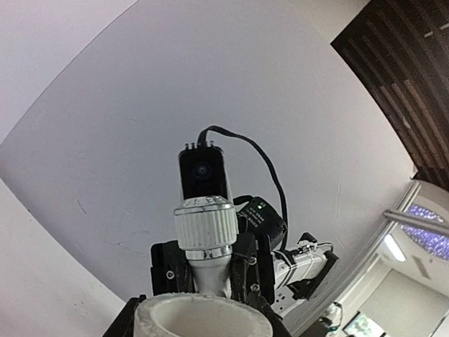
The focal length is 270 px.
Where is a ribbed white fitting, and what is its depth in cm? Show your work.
Pixel: (207, 225)
Endpoints: (176, 227), (236, 218)
Span in the image = sqrt((236 - 176)^2 + (227 - 218)^2) = 61 px
Physical span ≈ 3.6 cm
Distance = focal length * physical span / span in the image = 270 * 3.6 / 61 = 15.9 cm
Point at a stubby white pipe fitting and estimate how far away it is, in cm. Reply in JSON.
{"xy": [184, 330], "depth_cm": 7.8}
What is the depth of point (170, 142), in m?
0.69
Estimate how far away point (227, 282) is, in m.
0.15
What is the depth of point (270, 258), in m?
0.22
